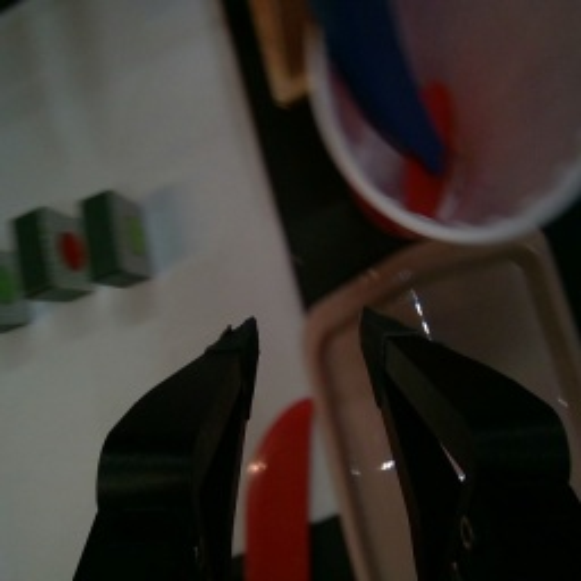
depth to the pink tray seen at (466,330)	0.21 meters
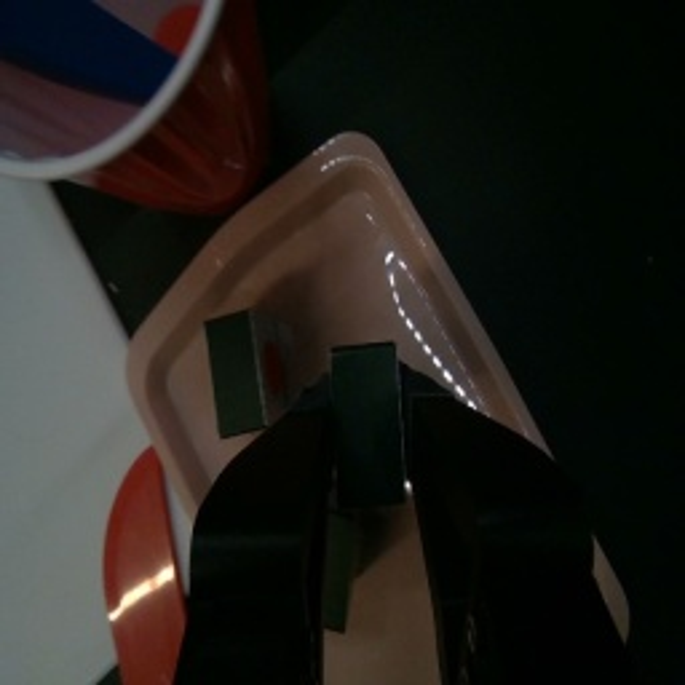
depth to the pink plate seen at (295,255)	0.20 meters
